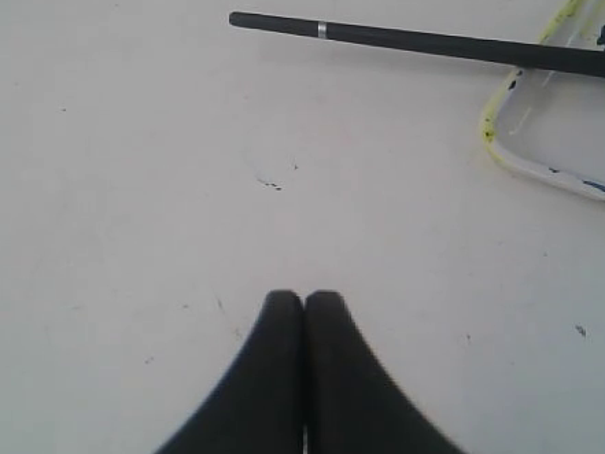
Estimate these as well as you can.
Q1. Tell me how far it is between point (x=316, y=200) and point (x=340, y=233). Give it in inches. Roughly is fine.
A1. It's about 1 inch.

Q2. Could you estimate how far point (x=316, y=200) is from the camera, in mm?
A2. That's 314 millimeters.

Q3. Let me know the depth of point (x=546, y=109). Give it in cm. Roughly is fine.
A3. Roughly 33 centimeters from the viewpoint.

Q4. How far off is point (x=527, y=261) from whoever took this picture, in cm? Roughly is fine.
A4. About 28 centimeters.

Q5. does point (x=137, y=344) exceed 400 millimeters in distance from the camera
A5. no

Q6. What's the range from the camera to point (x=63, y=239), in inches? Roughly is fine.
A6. The depth is 13 inches.

